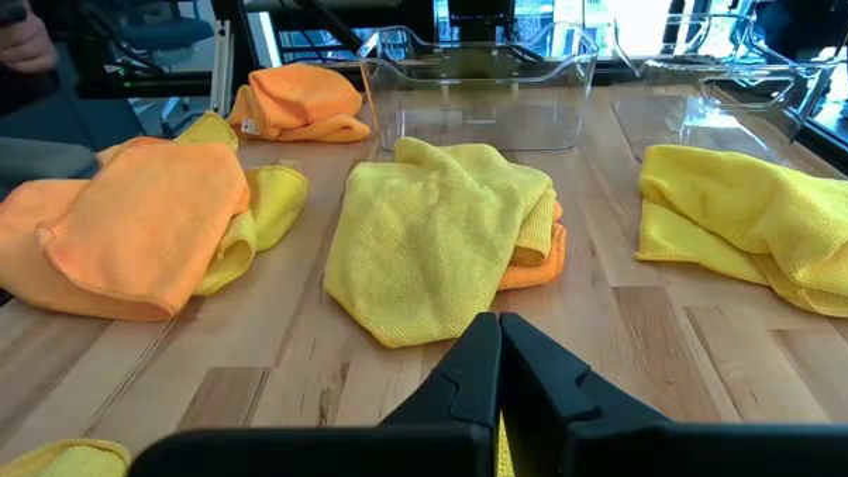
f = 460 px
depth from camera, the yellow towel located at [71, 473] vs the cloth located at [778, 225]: closer
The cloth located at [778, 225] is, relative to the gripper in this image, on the right.
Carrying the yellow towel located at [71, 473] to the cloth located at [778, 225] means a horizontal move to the right in the frame.
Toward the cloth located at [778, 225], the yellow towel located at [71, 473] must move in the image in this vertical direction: up.
